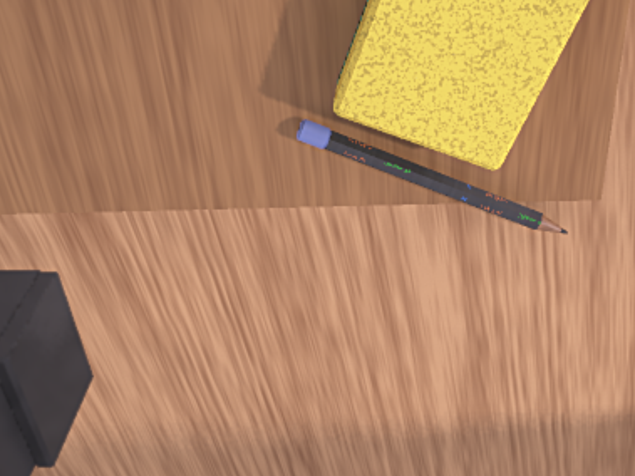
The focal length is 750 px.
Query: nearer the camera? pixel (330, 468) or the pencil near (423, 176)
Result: pencil near (423, 176)
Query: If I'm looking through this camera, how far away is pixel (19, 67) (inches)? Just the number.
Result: 10.7
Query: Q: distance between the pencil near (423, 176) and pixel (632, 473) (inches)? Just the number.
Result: 8.2
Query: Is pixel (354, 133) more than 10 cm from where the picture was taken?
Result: yes
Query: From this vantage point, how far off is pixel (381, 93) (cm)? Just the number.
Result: 23.8
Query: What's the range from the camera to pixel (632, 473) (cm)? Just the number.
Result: 36.5
